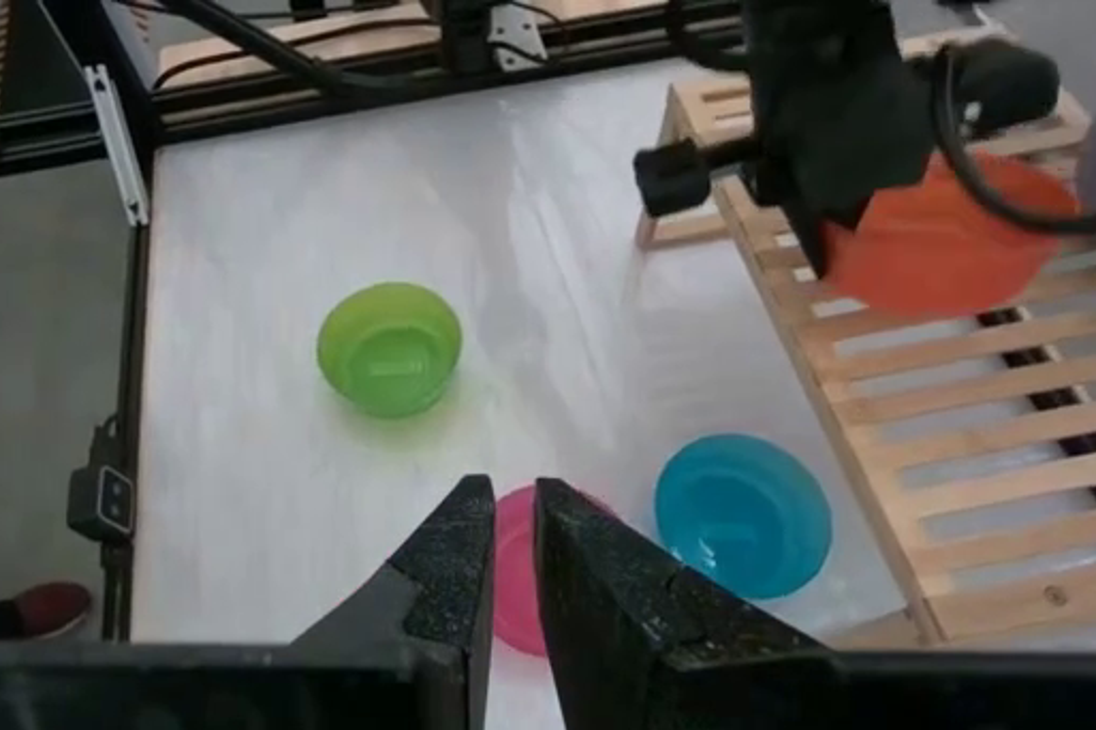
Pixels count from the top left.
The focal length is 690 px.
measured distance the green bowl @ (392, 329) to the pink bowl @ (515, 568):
0.240 meters
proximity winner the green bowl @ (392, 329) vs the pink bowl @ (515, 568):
The pink bowl
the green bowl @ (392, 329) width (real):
0.120 meters
